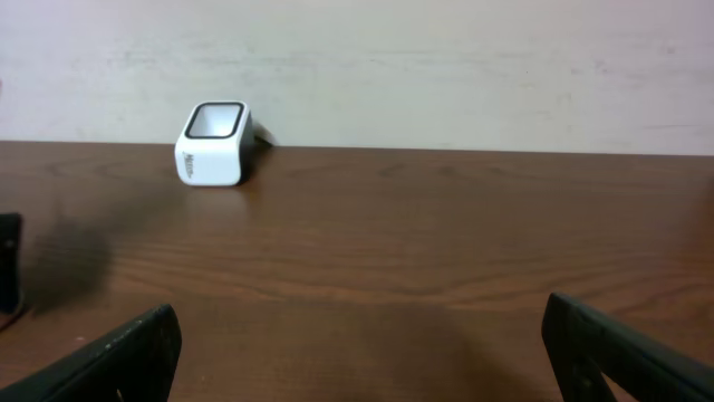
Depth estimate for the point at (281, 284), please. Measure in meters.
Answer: 0.337 meters
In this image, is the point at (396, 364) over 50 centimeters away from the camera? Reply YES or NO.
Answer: NO
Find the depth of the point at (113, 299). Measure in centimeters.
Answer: 32.3 centimeters
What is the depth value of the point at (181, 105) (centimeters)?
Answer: 60.2 centimeters
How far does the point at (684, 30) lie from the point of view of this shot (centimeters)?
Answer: 49.2 centimeters
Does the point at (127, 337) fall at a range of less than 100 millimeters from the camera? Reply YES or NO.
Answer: YES
